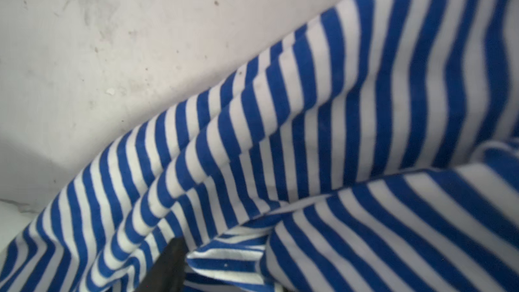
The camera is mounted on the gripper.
(1) Gripper-frame vertical error to the striped cloth at column 405, row 36 (cm)?
Solution: 8.0 cm up
(2) How far left/right must the TCP travel to sit in line with the striped cloth at column 405, row 36 (cm)?
Solution: 5.8 cm to the right
